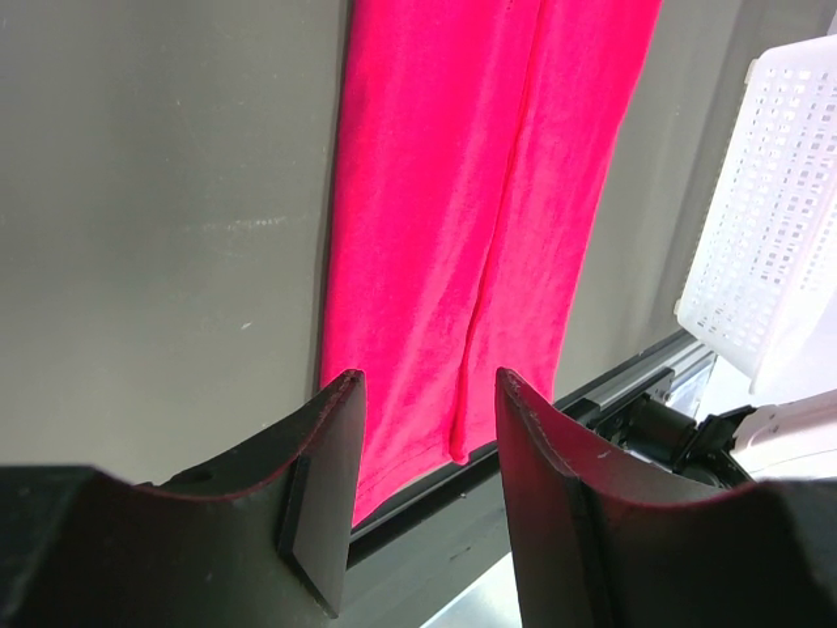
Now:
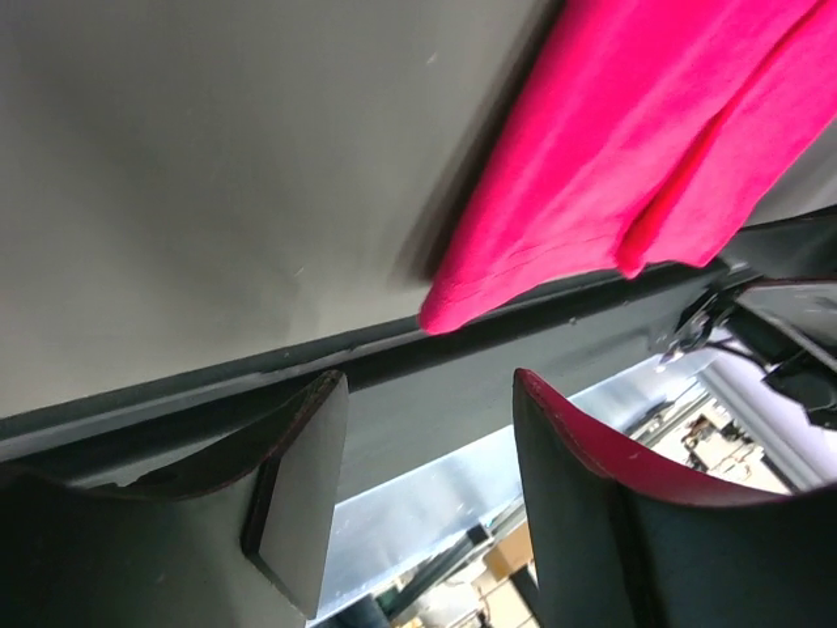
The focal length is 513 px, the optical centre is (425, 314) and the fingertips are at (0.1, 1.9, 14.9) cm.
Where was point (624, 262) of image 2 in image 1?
[455, 456]
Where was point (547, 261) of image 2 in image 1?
[395, 475]
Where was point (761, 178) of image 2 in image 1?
[543, 350]
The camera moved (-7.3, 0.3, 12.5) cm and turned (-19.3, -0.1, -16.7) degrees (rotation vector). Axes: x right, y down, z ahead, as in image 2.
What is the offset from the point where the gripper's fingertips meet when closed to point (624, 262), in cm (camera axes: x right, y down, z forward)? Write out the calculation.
Same point in image 1: (455, 456)
Lens distortion: small
Corrected for the turn = (455, 456) rotated by (19.3, 0.1, 16.7) degrees = (439, 285)
Shift in x = 439 - 624 = -185 px
Pixels from centre = 439 - 425 = 14 px
Depth = (focal length * move right - pixels from centre * move ahead) / shift = (513 * (-7.3) - 14 * 12.5) / (-185) = (-3744.9 - 175) / (-185) = -3919.9 / (-185) = 21.2 cm
Right of the camera = (x - centre x) * depth / focal length = (624 - 425) * 21.2 / 513 = 8.2 cm
Down from the camera = (y - centre y) * depth / focal length = (262 - 314) * 21.2 / 513 = -2.1 cm
From the fingertips = (right, down, depth) - fingertips = (8.2, -2.1, 21.2) - (0.1, 1.9, 14.9) = (8.1, -4.0, 6.3) cm
If I closed now, would that point be between the fingertips? no
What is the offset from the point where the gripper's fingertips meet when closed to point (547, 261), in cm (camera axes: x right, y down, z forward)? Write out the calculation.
Same point in image 1: (395, 475)
Lens distortion: small
Corrected for the turn = (395, 475) rotated by (19.3, 0.1, 16.7) degrees = (379, 285)
Shift in x = 379 - 547 = -168 px
Pixels from centre = 379 - 425 = -46 px
Depth = (focal length * move right - pixels from centre * move ahead) / shift = (513 * (-7.3) - (-46) * 12.5) / (-168) = (-3744.9 - (-575)) / (-168) = -3169.9 / (-168) = 18.9 cm
Right of the camera = (x - centre x) * depth / focal length = (547 - 425) * 18.9 / 513 = 4.5 cm
Down from the camera = (y - centre y) * depth / focal length = (261 - 314) * 18.9 / 513 = -2.0 cm
From the fingertips = (right, down, depth) - fingertips = (4.5, -2.0, 18.9) - (0.1, 1.9, 14.9) = (4.4, -3.9, 4.0) cm
If I closed now, would that point be between the fingertips? no
